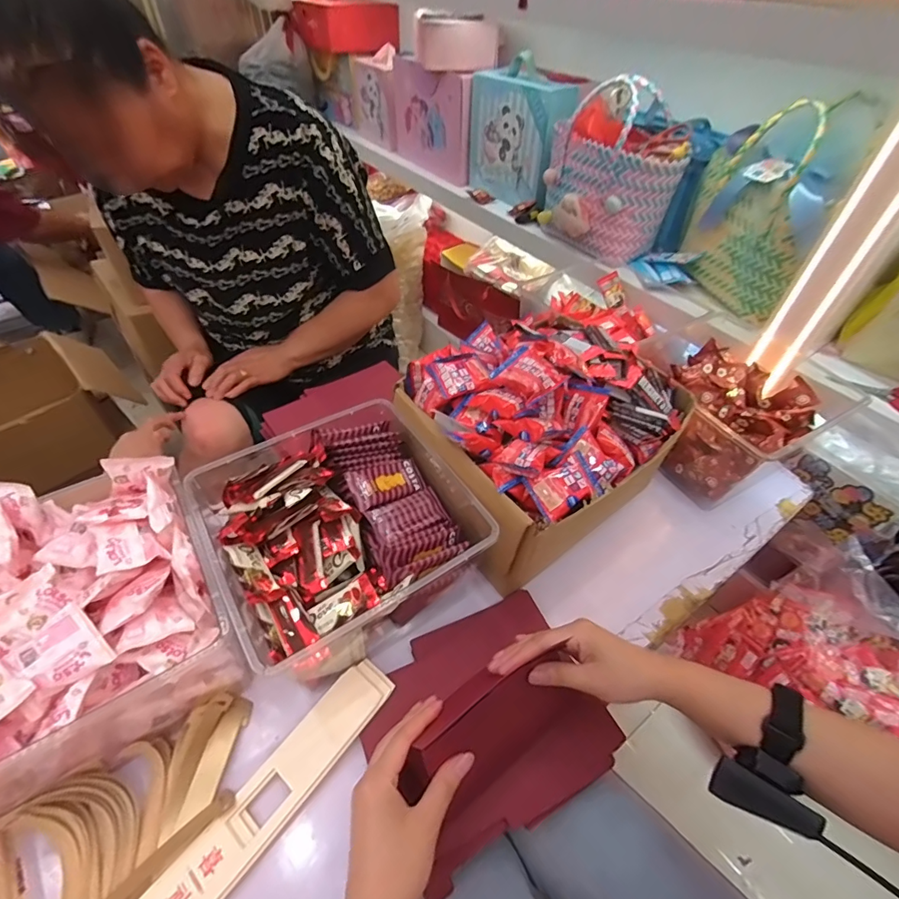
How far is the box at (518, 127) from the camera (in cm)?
111.4
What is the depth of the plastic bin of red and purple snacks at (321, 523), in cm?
52.7
